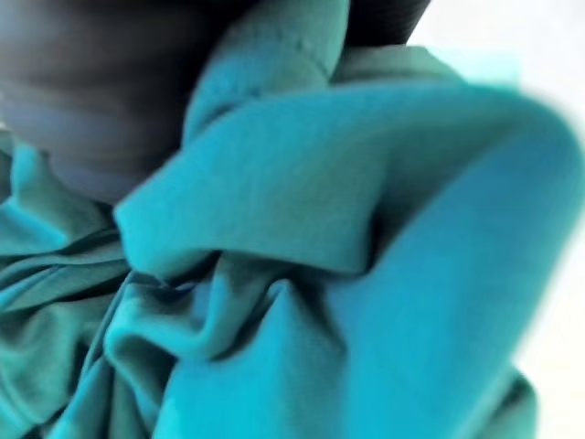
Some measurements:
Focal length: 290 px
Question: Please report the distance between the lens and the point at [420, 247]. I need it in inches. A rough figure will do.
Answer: 3 inches from the camera.

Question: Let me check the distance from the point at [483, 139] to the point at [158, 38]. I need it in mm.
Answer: That's roughly 86 millimetres.

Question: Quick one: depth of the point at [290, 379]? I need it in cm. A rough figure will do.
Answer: 7 centimetres from the camera.

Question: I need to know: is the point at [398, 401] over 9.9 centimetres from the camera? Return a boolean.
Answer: false

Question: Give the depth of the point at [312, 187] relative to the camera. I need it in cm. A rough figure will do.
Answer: It's about 7 centimetres away.

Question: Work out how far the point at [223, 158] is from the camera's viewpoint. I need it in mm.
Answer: Maybe 72 millimetres.

